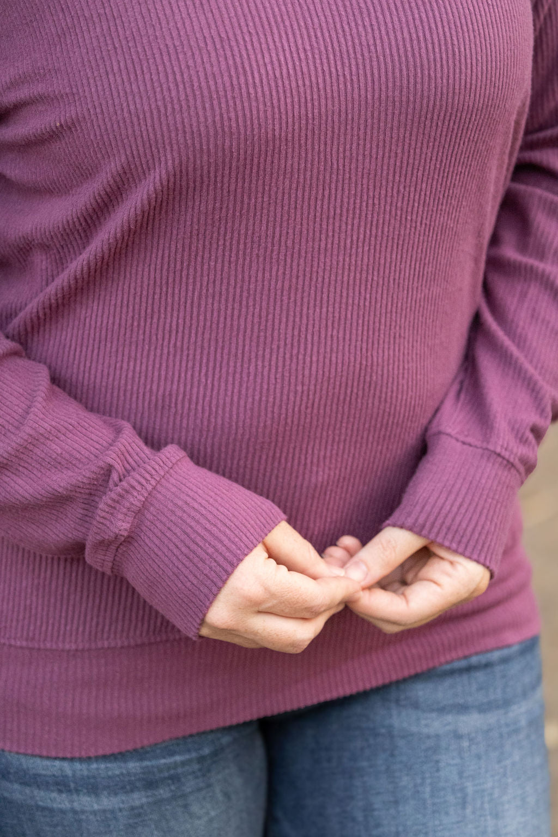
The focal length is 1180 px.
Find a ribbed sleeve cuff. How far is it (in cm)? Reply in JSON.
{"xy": [189, 537], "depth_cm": 72.3}
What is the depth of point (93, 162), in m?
0.735
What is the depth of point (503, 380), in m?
0.856
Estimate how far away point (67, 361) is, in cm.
79.0
